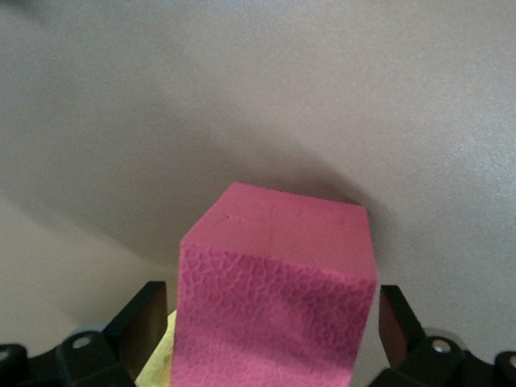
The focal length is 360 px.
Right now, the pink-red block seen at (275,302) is 5.8 cm from the gripper tips.
